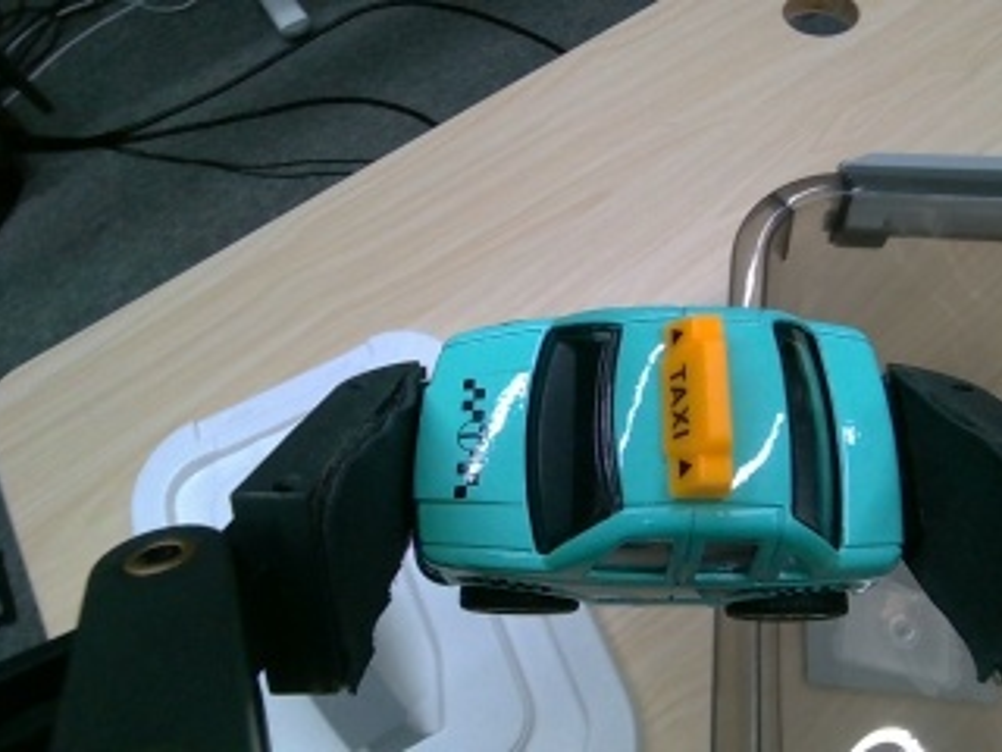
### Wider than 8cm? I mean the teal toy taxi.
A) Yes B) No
B)

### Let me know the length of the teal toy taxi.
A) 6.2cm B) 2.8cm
A)

